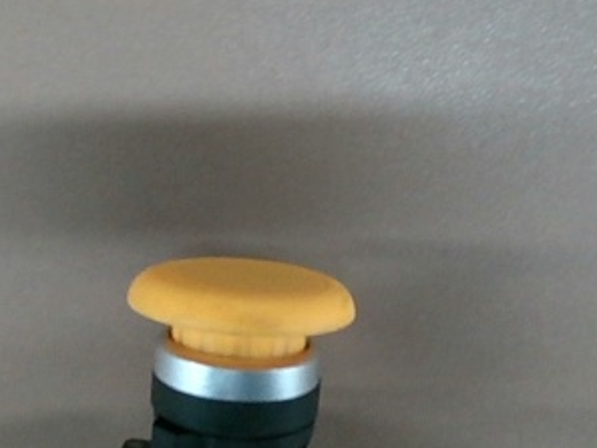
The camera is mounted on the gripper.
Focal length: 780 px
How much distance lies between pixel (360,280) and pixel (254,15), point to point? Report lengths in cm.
6.4 cm.
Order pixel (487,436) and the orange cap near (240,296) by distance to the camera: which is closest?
The orange cap near (240,296).
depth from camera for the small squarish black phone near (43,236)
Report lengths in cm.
No small squarish black phone in view.
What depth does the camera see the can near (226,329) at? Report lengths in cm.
No can in view.
